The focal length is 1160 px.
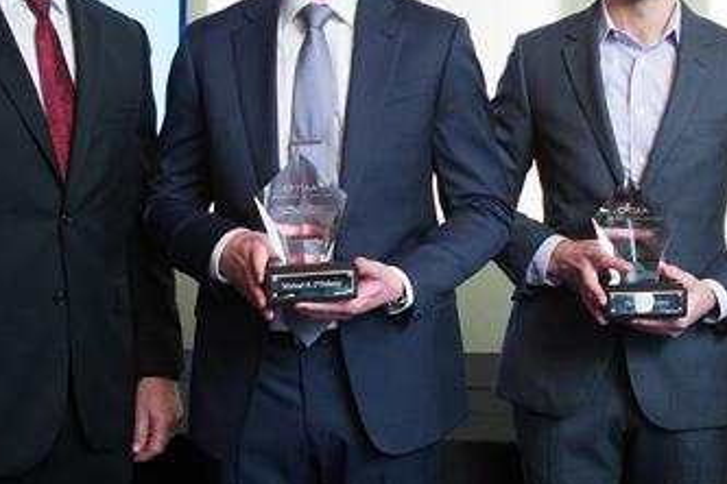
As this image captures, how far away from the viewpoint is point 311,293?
6.04 ft

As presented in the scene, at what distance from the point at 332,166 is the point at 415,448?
52cm

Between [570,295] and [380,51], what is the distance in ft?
2.13

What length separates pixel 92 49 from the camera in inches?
84.5

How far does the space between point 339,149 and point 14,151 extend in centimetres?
54

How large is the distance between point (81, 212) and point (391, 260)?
544 mm

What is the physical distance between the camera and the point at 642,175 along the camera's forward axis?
7.38ft

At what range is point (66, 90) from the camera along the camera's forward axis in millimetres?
2109

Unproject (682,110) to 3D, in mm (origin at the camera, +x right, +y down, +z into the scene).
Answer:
(630, -260, 2234)

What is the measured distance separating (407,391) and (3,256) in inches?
28.3

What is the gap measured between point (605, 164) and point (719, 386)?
19.2 inches

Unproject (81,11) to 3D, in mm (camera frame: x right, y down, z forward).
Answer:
(-516, -426, 2171)

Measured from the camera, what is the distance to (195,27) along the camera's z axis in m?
2.21

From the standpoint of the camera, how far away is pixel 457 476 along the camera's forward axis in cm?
273

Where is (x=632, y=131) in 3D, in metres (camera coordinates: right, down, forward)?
(0.54, -0.22, 2.30)

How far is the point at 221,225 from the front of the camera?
2.04 metres

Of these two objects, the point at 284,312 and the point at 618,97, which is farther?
the point at 618,97

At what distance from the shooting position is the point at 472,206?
2157mm

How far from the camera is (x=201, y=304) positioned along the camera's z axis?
7.22ft
